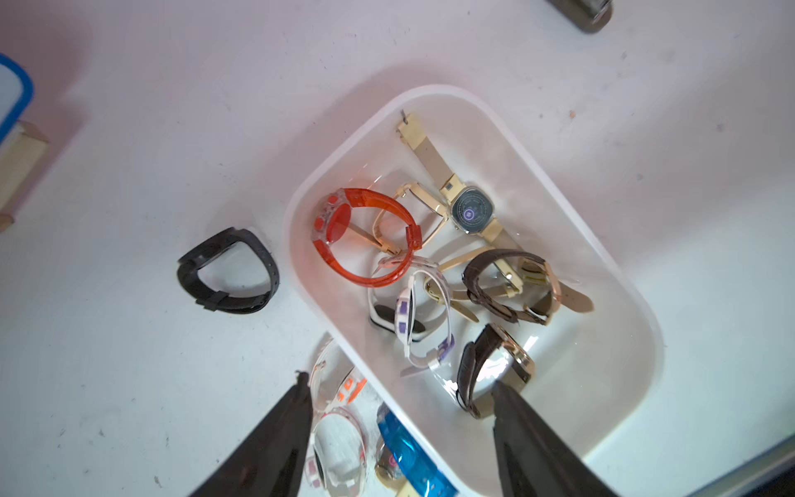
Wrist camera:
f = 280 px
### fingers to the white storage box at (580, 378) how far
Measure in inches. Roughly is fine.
approx. 8 inches

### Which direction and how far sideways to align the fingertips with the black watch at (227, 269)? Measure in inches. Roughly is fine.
6 inches left

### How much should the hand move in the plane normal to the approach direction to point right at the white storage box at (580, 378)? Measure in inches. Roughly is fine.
6 inches right and 4 inches down

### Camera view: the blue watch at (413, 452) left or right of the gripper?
right

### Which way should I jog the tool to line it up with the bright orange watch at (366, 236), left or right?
left

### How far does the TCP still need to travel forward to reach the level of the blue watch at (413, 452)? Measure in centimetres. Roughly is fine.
approx. 5 centimetres

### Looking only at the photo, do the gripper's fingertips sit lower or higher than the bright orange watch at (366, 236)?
lower

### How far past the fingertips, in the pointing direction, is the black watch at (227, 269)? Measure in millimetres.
approx. 145 millimetres

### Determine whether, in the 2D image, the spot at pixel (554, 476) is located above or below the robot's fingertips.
below

